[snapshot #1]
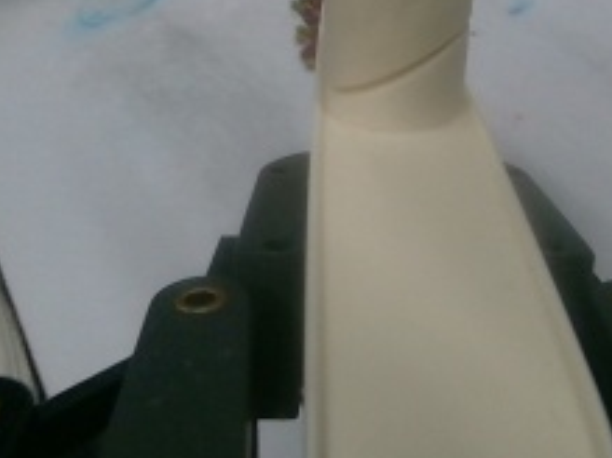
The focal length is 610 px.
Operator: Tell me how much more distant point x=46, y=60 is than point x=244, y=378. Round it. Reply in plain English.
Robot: It's 10 inches deeper.
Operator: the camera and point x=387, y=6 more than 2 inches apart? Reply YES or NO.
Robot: YES
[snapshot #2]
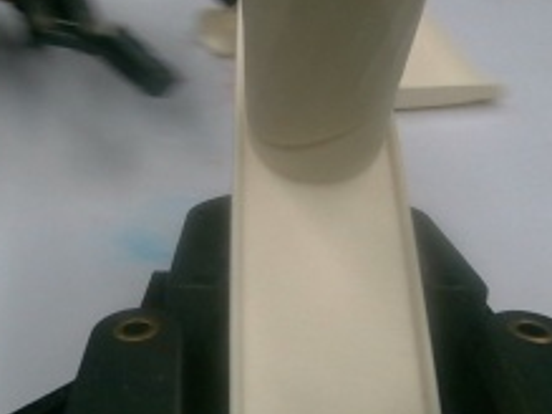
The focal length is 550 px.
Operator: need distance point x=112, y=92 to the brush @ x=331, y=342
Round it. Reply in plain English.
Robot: The distance is about 12 inches.
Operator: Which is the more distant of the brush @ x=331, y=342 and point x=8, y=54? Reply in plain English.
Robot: That would be point x=8, y=54.
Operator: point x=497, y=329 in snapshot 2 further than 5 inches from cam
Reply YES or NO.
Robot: NO
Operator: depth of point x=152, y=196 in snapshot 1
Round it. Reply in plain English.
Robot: Looks like 9 inches.
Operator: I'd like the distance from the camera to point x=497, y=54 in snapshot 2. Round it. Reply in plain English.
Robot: Around 16 inches.
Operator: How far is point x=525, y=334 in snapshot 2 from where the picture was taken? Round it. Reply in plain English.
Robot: Somewhere near 3 inches.
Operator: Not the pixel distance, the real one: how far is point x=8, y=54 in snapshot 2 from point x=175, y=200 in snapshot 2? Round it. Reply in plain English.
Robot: I'd say 7 inches.
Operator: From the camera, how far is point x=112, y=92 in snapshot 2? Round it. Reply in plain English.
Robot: 13 inches, roughly.
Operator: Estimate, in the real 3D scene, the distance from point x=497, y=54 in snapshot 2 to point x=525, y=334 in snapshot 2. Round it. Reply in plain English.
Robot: Looks like 15 inches.
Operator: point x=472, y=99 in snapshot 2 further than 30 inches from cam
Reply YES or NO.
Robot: NO
